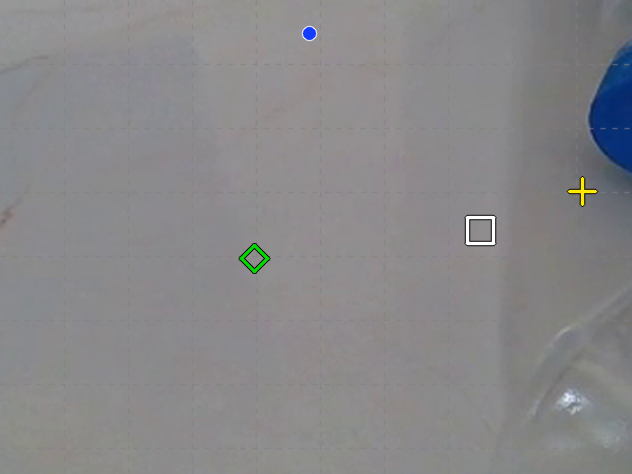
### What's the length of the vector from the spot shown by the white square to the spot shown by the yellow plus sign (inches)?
1.1 in

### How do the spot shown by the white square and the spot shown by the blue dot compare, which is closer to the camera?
the spot shown by the white square

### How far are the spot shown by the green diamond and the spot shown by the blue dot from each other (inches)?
3.7 in

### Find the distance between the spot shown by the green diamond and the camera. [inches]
8.2 in

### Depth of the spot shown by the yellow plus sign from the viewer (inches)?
8.4 in

